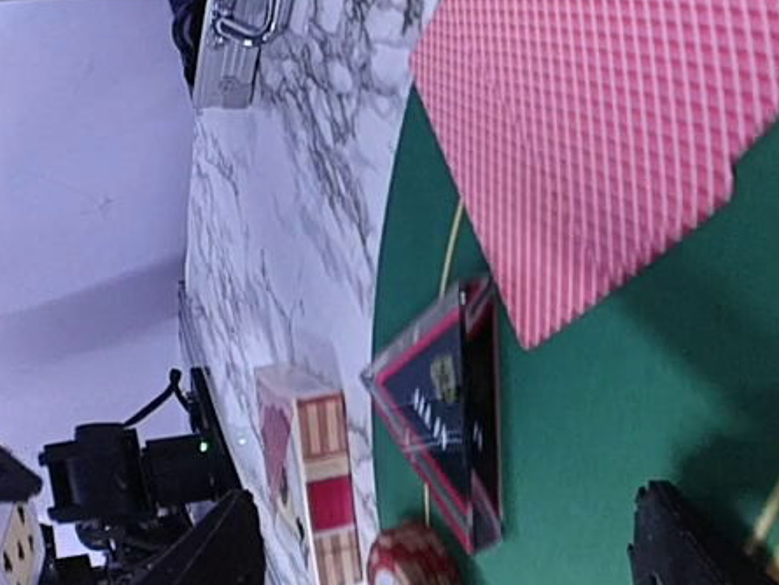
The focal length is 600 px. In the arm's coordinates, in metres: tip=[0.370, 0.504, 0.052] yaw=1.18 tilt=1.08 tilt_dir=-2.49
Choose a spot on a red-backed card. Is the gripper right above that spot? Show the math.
Red-backed card: at (620, 35)
Spot straight below the gripper: (595, 472)
Gap right in the image ≈ 0.008 m
Gap up in the image ≈ 0.085 m
Image right, in the arm's axes = (cos(yaw), sin(yaw)) = (cos(1.18), sin(1.18)) = (0.381, 0.925)
Image up, in the arm's axes = (-sin(yaw), cos(yaw)) = (-0.925, 0.381)
Move = gap right × image right + gap up × image up = 0.008 × (0.381, 0.925) + 0.085 × (-0.925, 0.381) = (-0.076, 0.040) m
Goal = tip + move = (0.370, 0.504) + (-0.076, 0.040) = (0.294, 0.544) m
Length of the move = √((-0.076)² + 0.040²) = 0.086 m
Lined up (within 0.02 m)? 0.086 ≥ 0.02, so no
